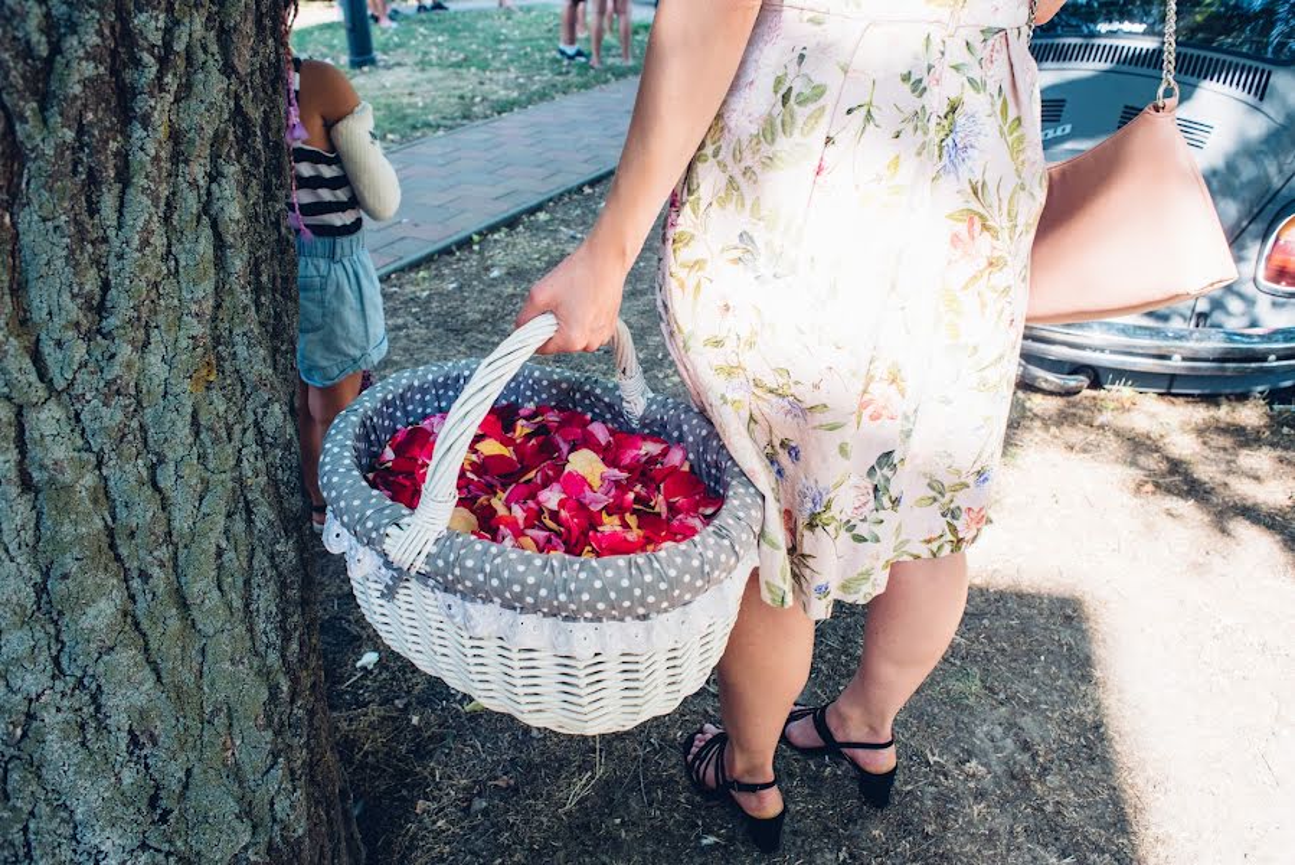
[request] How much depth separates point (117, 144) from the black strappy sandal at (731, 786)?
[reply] 0.472 meters
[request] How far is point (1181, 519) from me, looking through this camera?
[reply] 1.912 meters
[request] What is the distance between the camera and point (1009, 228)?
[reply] 1.092 meters
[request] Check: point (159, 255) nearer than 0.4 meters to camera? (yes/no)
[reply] no
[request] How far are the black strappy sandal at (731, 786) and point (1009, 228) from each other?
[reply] 0.672 meters
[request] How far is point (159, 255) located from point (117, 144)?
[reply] 0.086 meters
